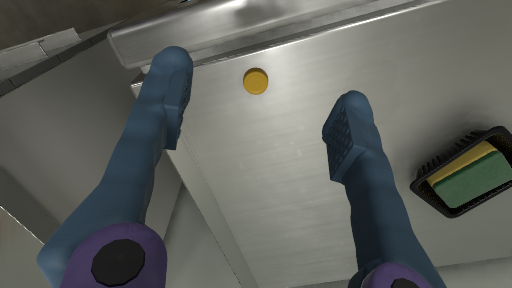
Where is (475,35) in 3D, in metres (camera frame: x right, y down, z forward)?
(0.252, -0.124, 0.315)

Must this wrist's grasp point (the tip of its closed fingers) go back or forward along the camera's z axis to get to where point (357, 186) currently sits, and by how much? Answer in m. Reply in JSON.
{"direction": "back", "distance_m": 0.031}

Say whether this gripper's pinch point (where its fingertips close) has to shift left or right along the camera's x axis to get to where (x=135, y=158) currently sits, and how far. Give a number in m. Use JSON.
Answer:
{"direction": "left", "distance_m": 0.037}

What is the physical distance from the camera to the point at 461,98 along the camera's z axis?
0.359m

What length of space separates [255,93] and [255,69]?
2.9 cm

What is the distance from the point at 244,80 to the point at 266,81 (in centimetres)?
2.7

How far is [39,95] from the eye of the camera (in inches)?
21.42

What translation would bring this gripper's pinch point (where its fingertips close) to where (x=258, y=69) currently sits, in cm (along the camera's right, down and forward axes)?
(-0.1, -6.7, 19.8)

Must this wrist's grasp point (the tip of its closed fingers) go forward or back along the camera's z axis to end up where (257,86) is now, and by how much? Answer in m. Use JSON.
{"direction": "forward", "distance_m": 0.202}

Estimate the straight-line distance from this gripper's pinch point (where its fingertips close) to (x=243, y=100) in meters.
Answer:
0.230

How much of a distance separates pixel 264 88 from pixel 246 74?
28 millimetres

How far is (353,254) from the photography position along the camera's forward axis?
21.77 inches

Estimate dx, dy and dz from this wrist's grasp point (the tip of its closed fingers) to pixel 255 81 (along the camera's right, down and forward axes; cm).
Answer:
(-0.4, -5.3, 19.8)

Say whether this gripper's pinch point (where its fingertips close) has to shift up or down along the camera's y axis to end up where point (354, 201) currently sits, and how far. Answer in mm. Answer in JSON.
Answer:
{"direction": "down", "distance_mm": 44}

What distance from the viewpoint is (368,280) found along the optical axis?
0.218 feet

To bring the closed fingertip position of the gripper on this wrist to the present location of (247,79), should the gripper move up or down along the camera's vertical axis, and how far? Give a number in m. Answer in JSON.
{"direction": "up", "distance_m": 0.055}

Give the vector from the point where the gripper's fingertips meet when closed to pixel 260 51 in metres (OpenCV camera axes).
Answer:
(0.002, -0.087, 0.191)

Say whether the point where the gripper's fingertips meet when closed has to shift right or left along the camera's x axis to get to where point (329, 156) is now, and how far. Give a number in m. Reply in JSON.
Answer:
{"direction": "right", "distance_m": 0.030}

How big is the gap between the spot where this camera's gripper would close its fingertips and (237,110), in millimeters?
237

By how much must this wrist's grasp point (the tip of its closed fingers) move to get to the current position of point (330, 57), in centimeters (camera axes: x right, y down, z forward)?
(8.6, -8.1, 19.5)
